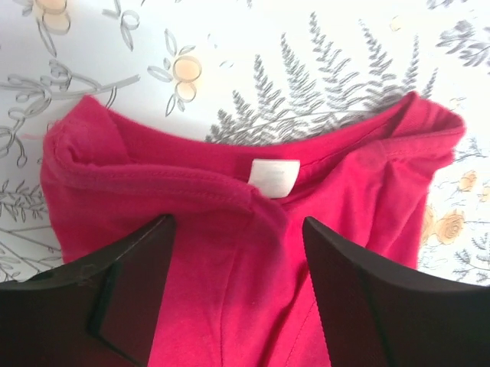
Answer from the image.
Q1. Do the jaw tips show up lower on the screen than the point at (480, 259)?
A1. No

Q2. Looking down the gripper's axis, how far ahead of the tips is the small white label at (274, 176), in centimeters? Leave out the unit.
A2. 2.0

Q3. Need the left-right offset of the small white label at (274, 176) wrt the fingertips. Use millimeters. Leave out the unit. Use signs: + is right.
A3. +19

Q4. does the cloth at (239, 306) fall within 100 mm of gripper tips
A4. Yes

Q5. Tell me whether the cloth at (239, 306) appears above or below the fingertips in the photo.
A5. Below

